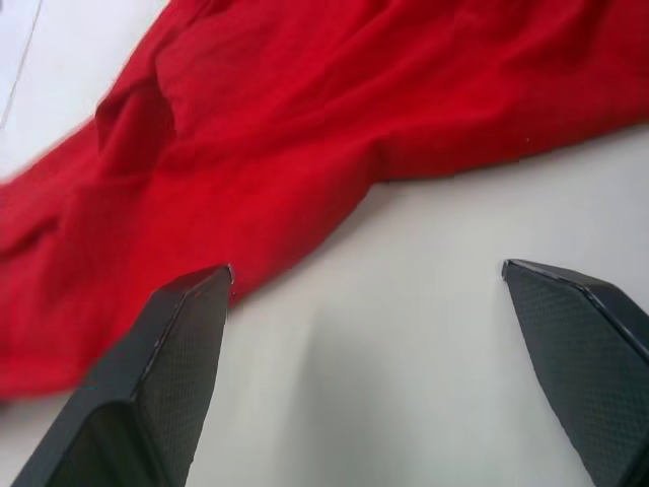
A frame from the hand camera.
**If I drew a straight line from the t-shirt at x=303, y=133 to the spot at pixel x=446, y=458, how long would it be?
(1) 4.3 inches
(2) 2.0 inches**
(1)

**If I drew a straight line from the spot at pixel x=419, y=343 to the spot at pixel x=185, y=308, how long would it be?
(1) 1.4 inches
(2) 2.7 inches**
(2)

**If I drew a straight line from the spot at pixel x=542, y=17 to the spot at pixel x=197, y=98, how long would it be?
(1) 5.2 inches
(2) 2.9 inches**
(1)

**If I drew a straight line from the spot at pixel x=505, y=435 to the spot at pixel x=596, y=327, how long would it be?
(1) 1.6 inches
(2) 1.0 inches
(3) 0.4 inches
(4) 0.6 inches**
(1)

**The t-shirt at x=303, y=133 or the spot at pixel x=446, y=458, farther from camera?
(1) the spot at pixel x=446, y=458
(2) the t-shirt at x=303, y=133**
(2)

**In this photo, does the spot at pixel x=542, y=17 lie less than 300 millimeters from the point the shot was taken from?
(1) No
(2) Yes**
(2)

